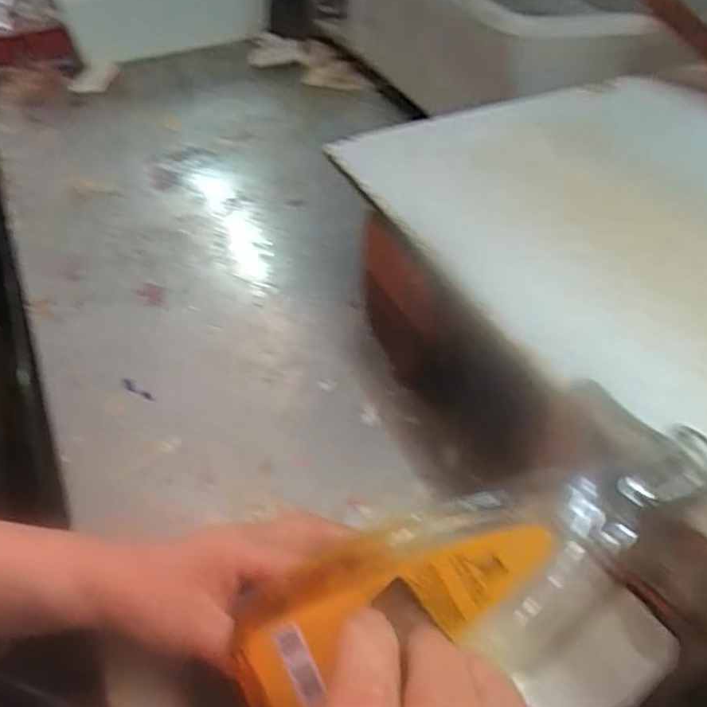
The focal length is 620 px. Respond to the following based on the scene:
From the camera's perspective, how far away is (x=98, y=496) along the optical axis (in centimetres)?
44.0

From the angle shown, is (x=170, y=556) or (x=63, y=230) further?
(x=63, y=230)

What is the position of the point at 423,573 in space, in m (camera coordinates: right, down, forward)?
(0.029, 0.092, 0.254)

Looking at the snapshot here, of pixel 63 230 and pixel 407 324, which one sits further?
pixel 63 230

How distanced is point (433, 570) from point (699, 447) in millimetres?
123

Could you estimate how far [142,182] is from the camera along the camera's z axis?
2.598ft

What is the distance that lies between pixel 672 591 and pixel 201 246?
557 millimetres

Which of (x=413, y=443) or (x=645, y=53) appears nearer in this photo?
(x=413, y=443)

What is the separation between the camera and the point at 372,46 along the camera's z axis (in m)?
0.99

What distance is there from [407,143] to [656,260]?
0.25 metres

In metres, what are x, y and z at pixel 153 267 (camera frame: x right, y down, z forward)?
(-0.215, -0.090, 0.664)

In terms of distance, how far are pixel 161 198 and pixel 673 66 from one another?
1.815 feet

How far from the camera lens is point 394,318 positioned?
537 millimetres

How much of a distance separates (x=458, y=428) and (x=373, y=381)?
8.7cm

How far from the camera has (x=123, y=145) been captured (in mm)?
868

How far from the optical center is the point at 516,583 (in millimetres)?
243

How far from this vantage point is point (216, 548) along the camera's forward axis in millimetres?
315

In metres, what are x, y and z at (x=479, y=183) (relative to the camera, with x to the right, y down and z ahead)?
(0.100, -0.135, 0.543)

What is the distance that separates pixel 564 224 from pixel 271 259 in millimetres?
304

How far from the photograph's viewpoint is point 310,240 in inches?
28.08

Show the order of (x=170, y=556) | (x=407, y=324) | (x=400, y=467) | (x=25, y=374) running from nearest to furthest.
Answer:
(x=170, y=556) → (x=400, y=467) → (x=407, y=324) → (x=25, y=374)

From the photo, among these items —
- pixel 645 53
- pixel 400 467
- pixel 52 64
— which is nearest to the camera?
pixel 400 467

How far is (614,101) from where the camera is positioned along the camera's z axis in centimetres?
65.2
